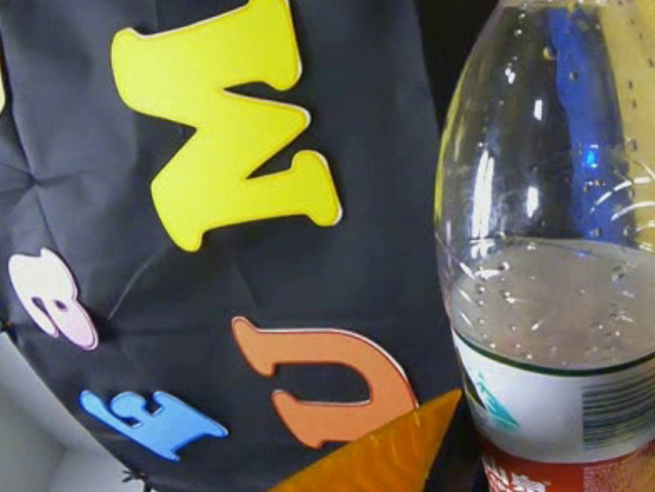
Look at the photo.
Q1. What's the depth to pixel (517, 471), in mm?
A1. 118 mm

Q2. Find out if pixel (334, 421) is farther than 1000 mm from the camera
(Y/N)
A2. N

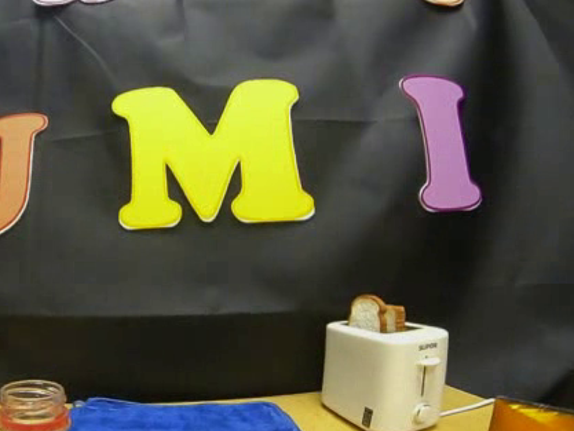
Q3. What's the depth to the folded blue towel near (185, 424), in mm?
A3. 505 mm

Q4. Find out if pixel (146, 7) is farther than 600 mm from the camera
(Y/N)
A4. Y

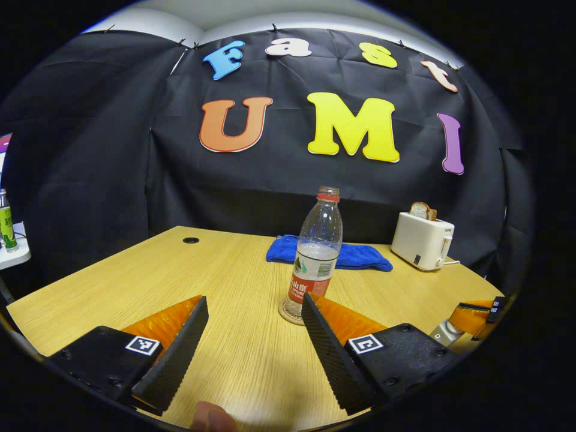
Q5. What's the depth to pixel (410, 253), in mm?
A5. 490 mm

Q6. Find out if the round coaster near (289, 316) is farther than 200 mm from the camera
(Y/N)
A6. Y

